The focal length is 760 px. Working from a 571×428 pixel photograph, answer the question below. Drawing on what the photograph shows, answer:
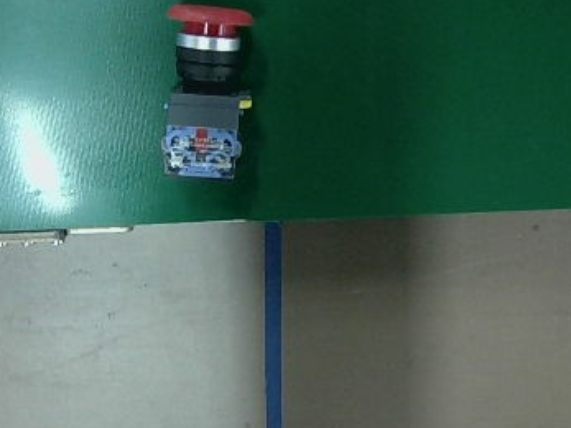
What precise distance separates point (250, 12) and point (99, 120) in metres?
0.09

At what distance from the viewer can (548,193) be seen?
383 millimetres

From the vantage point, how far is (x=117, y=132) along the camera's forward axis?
36.3 centimetres

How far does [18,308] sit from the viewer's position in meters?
0.45

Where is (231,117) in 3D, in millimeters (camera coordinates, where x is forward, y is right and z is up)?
(344, -25, 44)

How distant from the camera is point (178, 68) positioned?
1.145ft

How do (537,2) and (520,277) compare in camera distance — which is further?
(520,277)

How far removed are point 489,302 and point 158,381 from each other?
0.21 metres

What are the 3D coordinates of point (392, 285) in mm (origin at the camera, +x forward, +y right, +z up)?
(466, 65, -43)

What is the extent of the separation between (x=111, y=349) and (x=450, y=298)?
21.0 cm

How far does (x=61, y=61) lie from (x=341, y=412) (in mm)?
276

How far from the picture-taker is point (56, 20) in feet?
1.14

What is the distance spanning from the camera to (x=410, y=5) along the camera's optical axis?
356 millimetres

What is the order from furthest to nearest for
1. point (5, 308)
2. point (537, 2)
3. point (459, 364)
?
point (459, 364) → point (5, 308) → point (537, 2)

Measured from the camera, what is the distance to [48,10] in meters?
0.35

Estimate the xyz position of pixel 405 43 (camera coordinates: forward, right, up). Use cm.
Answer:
(36.1, 5.7, 8.1)

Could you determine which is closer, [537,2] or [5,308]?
[537,2]

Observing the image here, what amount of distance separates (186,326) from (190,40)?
0.19m

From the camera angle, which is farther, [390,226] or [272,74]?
[390,226]

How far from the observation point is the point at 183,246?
0.45 meters

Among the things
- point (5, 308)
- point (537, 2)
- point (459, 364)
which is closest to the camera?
point (537, 2)

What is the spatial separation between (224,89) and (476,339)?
0.24 metres

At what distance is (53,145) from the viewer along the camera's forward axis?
36.3 cm
